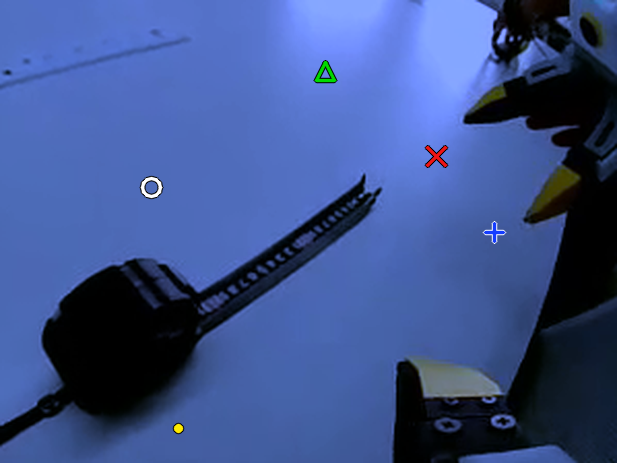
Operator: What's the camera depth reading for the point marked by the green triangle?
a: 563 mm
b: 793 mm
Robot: a
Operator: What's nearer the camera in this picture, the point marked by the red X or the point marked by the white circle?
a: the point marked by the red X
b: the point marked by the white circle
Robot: b
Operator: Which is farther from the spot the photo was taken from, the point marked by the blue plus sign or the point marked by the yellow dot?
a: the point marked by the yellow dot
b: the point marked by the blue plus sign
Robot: b
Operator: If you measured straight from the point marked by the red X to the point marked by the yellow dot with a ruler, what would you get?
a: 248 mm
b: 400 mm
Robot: b
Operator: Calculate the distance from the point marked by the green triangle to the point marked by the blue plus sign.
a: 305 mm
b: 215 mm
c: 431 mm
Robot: a
